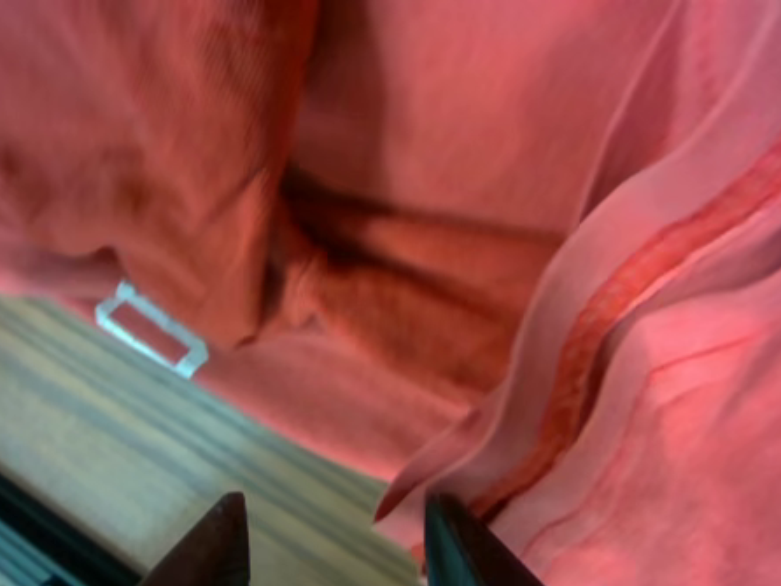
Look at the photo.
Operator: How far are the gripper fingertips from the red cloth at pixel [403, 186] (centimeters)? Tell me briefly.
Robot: About 6.3 centimeters from the red cloth at pixel [403, 186].
